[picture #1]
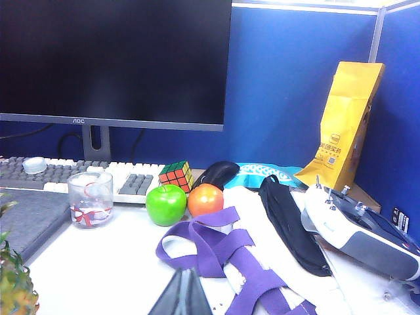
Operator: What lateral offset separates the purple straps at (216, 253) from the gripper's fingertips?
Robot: Best guess: 0.3 in to the right.
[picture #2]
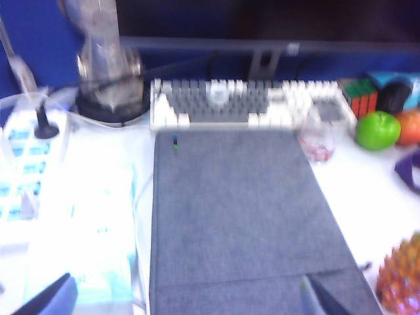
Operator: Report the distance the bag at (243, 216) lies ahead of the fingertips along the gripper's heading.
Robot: About 11.1 in.
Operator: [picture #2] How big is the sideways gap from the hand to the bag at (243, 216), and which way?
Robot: Close to 1.9 in to the right.
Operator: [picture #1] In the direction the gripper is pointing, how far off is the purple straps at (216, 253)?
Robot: It's 9.8 in.
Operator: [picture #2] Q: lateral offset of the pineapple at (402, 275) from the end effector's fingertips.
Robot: Approximately 8.9 in to the right.
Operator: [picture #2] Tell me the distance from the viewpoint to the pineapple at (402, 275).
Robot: Roughly 13.7 in from the viewpoint.
